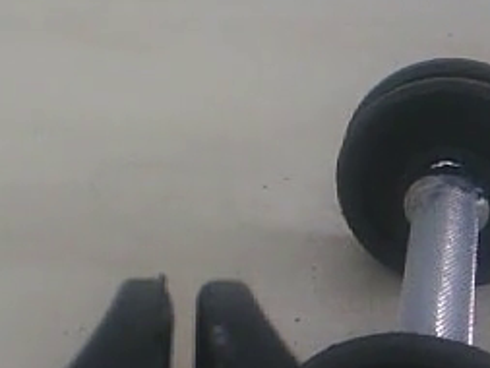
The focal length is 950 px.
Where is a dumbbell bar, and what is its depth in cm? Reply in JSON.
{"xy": [444, 260], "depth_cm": 33.3}
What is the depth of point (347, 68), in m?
0.574
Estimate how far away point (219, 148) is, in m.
0.494
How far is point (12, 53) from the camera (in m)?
0.578
